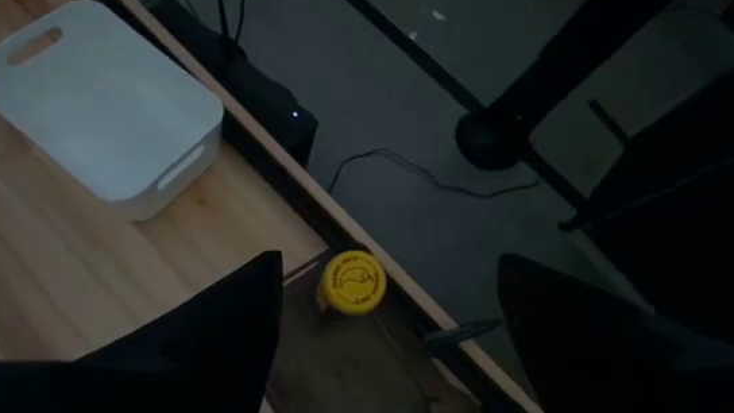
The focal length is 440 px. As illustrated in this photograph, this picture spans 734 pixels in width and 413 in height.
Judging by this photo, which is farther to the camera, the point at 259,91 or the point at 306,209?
the point at 259,91

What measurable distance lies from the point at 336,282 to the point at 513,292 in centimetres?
25.5

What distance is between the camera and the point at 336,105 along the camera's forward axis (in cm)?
150.4

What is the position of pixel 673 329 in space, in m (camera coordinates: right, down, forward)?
(0.047, 0.019, 0.069)

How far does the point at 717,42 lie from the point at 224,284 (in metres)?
2.79

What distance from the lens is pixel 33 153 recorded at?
430 millimetres

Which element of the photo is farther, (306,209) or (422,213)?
(422,213)

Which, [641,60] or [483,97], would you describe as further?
[641,60]

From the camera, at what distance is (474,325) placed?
44.7 cm

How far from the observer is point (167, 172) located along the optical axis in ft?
1.27

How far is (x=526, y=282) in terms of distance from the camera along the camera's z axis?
3.66 inches

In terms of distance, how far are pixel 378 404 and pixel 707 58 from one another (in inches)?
96.59

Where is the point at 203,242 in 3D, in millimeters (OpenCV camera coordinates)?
(-166, 36, 440)

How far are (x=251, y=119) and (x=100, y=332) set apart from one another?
0.867 ft

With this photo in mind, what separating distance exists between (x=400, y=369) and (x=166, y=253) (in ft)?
0.85

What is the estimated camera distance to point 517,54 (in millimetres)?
1788

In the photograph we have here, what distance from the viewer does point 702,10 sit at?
218.6 cm

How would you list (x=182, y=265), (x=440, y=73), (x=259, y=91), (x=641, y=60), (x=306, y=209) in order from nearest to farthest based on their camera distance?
(x=182, y=265), (x=306, y=209), (x=259, y=91), (x=440, y=73), (x=641, y=60)

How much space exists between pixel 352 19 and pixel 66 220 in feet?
4.79

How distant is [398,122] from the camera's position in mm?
1538

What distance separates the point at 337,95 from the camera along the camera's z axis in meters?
1.52

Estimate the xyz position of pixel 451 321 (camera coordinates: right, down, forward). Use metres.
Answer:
(0.089, 0.121, 0.469)

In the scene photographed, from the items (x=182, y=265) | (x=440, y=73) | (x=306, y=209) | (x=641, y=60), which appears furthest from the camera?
(x=641, y=60)
